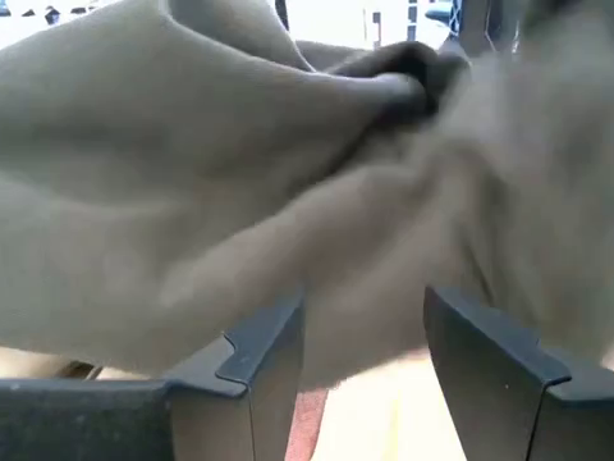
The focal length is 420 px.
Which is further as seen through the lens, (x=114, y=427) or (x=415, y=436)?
(x=415, y=436)

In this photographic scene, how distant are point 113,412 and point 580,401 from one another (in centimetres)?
5.1

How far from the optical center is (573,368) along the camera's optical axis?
0.060 meters

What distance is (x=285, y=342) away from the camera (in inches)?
3.14

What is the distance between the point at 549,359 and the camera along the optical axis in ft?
0.206

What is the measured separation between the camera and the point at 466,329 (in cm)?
7.8

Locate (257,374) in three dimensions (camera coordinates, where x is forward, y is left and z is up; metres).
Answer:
(0.063, 0.007, -0.022)

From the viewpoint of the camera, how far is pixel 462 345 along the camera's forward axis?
0.262 ft

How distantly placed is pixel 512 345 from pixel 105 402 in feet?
0.200

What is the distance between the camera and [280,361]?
2.97 inches

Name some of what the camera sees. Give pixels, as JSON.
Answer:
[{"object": "cloth", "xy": [291, 217]}]

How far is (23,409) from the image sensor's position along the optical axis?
0.119 ft

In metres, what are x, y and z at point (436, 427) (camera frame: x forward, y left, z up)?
(0.354, -0.113, -0.171)

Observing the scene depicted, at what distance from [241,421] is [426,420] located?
35.4 centimetres

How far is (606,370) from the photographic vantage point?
0.195 ft

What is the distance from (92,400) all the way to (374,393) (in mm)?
383

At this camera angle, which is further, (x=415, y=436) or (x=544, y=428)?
(x=415, y=436)
